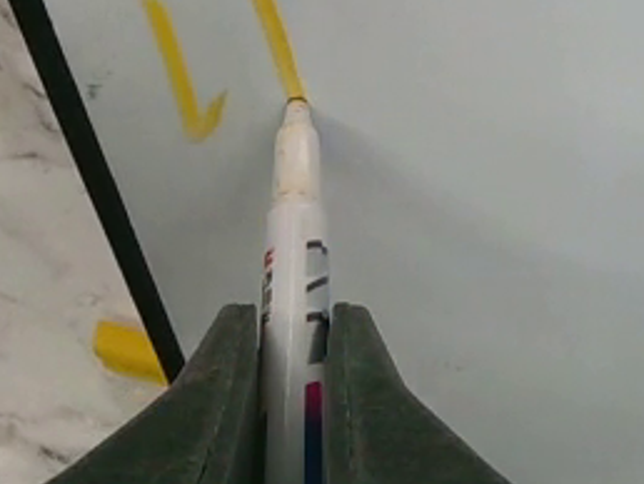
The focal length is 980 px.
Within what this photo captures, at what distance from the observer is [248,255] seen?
0.682 ft

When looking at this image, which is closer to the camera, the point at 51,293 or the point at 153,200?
the point at 153,200

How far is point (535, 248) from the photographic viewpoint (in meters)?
0.20

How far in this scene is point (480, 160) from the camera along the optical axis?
0.624 ft

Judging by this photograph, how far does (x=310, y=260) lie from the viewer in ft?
0.49

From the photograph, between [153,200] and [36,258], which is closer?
[153,200]

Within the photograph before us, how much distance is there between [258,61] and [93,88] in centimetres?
3.1

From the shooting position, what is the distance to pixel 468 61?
0.18 metres

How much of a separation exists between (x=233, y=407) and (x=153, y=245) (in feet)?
0.35

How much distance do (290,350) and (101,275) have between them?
7.48 inches

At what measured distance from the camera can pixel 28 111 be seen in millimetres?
316

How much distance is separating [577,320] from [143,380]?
0.14 metres

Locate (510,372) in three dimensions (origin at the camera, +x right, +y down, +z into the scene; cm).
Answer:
(4.4, 3.0, 22.9)

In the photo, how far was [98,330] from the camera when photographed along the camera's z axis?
0.30m

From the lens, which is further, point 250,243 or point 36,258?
point 36,258

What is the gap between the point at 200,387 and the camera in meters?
0.11

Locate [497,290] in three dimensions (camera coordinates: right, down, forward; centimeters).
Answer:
(3.8, 1.0, 21.3)

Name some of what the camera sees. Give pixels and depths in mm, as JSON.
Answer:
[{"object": "white marker", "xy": [293, 235], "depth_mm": 152}]
